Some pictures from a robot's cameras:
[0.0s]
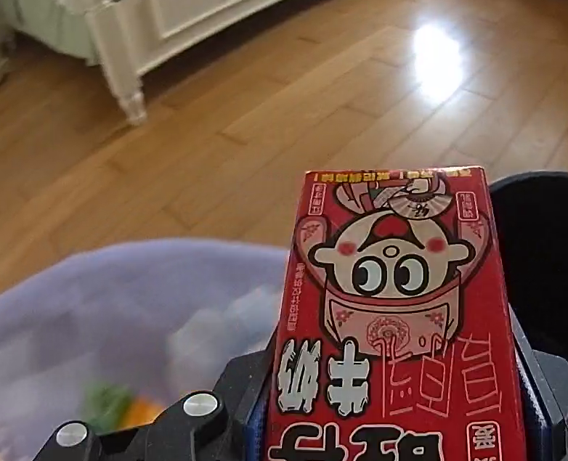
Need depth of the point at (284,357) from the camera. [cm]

9.4

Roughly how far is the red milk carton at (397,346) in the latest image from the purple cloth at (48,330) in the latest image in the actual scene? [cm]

24.4

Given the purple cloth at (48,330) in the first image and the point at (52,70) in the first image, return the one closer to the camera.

purple cloth at (48,330) in the first image

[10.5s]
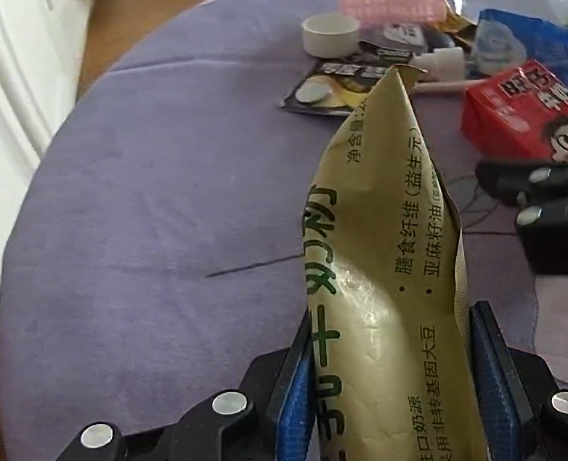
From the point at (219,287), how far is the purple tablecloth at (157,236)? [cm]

3.8

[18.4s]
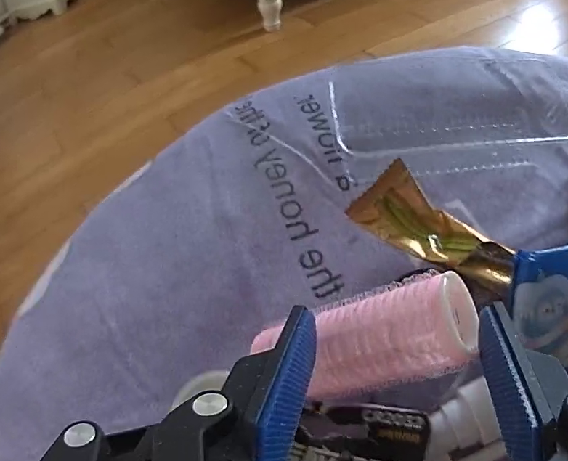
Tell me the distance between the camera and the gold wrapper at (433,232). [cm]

16.1

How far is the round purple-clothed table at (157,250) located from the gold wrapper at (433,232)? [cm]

11.2

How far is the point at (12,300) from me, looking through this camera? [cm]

85.5

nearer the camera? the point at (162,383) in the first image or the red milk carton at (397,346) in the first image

red milk carton at (397,346) in the first image

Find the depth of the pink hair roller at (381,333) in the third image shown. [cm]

11.4

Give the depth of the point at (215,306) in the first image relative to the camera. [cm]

24.6

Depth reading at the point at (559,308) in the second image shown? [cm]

15.4

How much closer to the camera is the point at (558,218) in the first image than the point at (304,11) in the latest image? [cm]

100.2

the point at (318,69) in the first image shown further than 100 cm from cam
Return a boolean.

true

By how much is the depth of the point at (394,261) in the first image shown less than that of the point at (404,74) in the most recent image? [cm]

12.5

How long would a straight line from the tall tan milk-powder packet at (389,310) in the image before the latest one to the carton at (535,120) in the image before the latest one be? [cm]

12.9

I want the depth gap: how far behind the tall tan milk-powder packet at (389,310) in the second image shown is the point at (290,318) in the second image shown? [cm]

6.7

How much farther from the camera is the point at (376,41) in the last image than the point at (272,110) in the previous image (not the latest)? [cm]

101.7

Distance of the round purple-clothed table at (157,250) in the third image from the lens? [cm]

18.4

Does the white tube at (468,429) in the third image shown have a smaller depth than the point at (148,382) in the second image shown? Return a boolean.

true

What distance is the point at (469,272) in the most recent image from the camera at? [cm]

15.4

